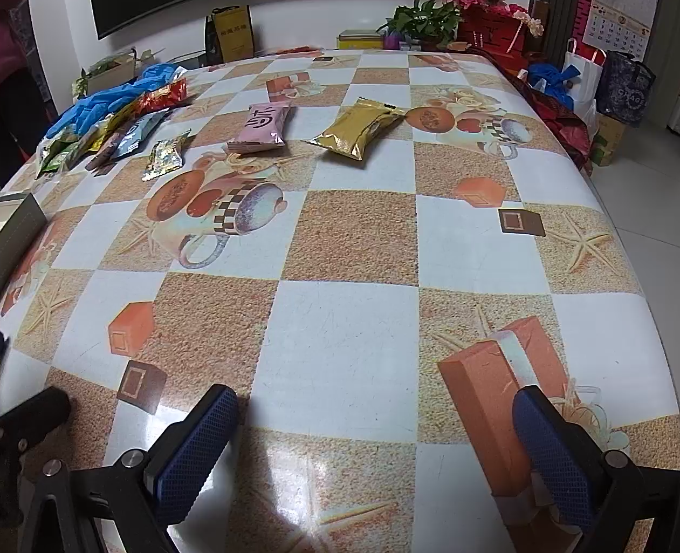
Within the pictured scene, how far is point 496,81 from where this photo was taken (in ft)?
0.998

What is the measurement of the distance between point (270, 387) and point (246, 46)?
164.4 cm

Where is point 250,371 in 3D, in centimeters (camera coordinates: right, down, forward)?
(-3.5, 3.6, 12.0)

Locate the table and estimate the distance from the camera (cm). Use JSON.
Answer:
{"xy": [350, 334], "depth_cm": 12.7}

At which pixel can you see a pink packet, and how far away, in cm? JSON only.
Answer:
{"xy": [261, 128], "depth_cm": 21.6}

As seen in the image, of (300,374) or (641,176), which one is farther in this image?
(641,176)

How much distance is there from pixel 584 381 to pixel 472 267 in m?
0.071

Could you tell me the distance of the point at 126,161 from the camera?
249mm

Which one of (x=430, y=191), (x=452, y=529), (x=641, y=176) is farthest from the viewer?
(x=641, y=176)

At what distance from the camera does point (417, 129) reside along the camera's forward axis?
22.7 cm

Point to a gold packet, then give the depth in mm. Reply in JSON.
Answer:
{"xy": [357, 131], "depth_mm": 199}

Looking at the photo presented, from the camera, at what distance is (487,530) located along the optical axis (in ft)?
0.245

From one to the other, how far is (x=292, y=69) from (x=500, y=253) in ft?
1.166

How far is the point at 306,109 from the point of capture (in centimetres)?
26.5

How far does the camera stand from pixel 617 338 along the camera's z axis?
107 mm

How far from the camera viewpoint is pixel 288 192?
188 millimetres

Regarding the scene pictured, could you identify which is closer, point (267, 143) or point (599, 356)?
point (599, 356)

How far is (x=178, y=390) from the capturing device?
0.116 metres

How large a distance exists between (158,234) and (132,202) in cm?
5.8

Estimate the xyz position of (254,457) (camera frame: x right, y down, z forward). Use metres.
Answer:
(-0.031, 0.061, 0.099)
